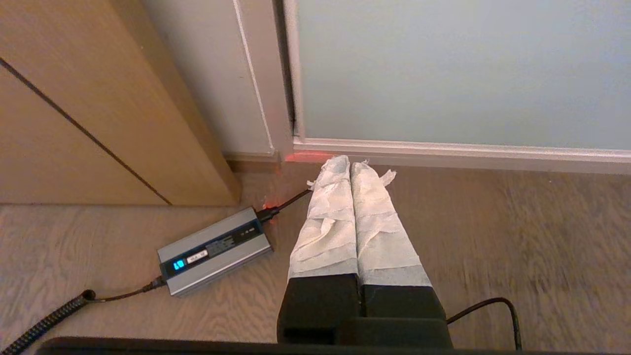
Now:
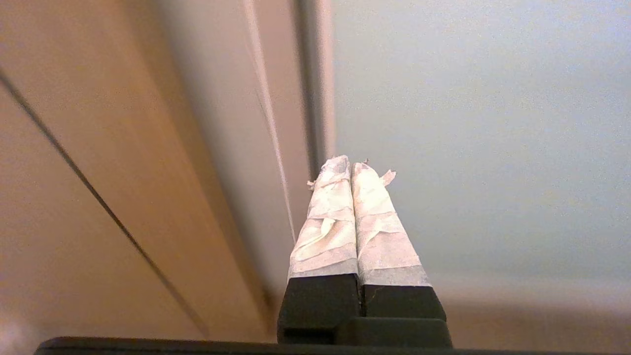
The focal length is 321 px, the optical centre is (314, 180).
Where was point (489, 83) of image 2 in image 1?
out of view
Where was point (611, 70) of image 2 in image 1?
out of view
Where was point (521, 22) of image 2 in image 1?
out of view
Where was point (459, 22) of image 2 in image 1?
out of view
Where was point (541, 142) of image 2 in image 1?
out of view
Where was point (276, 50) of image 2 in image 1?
out of view
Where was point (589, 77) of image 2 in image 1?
out of view
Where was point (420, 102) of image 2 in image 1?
out of view
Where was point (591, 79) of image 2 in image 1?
out of view
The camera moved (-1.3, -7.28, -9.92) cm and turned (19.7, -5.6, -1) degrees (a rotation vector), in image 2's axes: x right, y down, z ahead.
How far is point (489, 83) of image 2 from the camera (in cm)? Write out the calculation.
Same point in image 1: out of view, so can't triangulate
Estimated depth ≈ 45.2 cm
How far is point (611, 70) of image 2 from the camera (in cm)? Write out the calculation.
Same point in image 1: out of view, so can't triangulate
Estimated depth ≈ 42.2 cm
